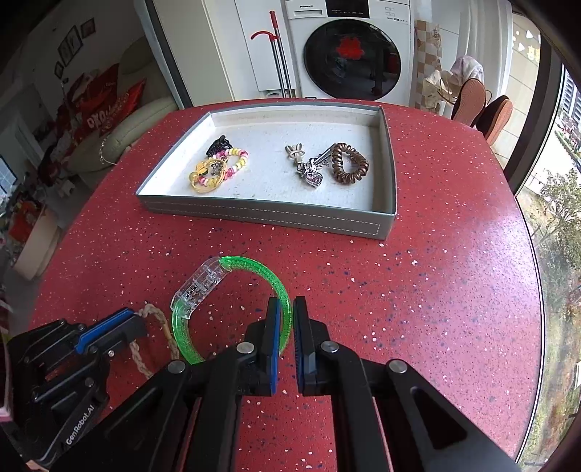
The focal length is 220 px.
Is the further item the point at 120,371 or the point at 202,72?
the point at 202,72

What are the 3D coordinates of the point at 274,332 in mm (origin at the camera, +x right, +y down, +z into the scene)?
(-4, 35, 89)

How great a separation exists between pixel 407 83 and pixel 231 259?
1.258 meters

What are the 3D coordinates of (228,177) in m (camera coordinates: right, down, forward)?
(-0.067, -0.086, 0.257)

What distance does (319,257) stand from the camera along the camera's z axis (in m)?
0.188

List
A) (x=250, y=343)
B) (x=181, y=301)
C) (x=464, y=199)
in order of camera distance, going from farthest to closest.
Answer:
(x=464, y=199)
(x=181, y=301)
(x=250, y=343)

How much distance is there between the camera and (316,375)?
6.8 centimetres

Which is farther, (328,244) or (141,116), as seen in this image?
(141,116)

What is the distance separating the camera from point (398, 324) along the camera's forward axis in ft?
0.482

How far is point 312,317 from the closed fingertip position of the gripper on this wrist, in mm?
42

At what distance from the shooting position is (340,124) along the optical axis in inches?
11.39

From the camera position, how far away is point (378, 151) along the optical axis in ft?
0.799

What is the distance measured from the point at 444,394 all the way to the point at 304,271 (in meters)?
0.158

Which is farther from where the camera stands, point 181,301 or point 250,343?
point 181,301

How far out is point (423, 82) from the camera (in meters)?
0.594

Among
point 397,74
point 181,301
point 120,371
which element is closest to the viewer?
point 181,301

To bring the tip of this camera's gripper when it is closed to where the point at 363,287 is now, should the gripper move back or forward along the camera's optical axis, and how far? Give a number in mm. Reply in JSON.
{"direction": "forward", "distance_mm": 38}

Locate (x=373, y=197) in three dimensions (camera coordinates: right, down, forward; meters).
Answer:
(0.089, -0.051, 0.208)

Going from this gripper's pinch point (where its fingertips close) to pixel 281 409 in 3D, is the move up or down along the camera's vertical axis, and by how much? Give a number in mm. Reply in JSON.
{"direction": "down", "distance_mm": 78}

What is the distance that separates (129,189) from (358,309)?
39.0 centimetres

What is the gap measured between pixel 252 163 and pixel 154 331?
22.1cm

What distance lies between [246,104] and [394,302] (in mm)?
450

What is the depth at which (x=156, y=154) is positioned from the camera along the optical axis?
0.355m

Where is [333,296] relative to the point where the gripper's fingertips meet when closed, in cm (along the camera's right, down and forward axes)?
(3.7, 0.1, 3.9)

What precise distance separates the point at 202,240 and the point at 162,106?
116.5 cm

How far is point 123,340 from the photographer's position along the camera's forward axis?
0.116 metres

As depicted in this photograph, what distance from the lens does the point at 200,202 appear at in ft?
0.680
